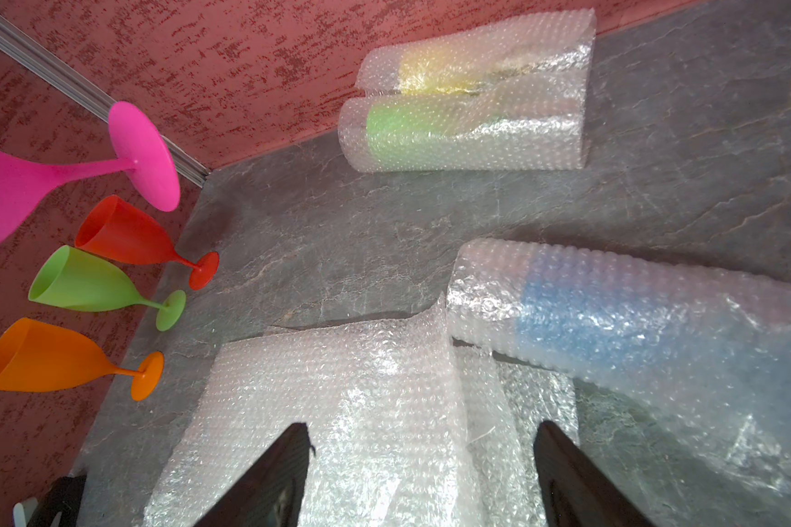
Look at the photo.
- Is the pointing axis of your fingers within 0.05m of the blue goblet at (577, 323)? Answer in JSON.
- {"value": false}
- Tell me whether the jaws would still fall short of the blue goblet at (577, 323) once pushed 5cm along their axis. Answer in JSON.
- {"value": true}
